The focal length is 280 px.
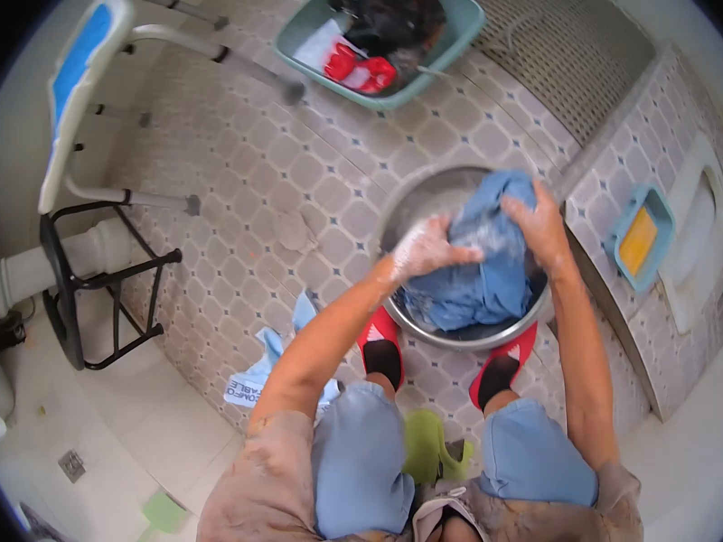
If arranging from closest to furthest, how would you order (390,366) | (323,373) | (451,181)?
(323,373) → (451,181) → (390,366)

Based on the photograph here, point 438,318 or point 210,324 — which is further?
point 210,324

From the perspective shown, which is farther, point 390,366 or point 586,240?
point 390,366

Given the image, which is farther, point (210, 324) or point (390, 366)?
point (210, 324)

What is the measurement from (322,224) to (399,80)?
32.2 centimetres

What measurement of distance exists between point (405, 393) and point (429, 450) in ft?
0.51

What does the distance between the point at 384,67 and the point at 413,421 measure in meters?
0.70

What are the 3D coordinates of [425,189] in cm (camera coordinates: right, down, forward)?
(11.1, -14.4, 46.3)

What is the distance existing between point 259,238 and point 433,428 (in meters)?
0.60

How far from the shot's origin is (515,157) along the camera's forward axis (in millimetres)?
449

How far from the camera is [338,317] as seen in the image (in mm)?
347

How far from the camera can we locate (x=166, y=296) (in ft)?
2.38

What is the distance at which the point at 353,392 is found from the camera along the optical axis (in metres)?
0.33

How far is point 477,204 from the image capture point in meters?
0.33

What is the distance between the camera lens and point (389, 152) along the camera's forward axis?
1.647 ft

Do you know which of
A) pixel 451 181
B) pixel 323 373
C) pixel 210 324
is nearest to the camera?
pixel 323 373

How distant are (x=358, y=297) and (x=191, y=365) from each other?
0.76 meters

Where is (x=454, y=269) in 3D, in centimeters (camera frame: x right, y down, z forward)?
(14.8, -0.3, 42.3)

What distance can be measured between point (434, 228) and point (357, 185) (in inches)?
9.14

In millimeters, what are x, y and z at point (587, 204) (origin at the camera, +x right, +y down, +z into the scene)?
(375, -120, 339)

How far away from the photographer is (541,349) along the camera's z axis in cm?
51.9

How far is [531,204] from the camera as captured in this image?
288mm

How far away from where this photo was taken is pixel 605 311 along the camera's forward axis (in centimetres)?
44.6
